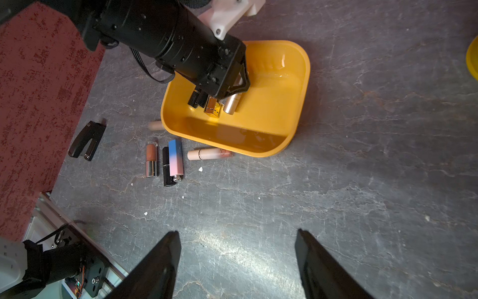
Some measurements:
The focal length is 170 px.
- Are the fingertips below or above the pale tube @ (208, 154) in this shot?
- Below.
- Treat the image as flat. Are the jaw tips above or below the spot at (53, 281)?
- Above.
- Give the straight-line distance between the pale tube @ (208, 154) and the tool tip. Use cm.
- 22.6 cm.
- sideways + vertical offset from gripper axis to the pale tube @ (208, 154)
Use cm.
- Left by 5.3 cm, then down by 6.4 cm.
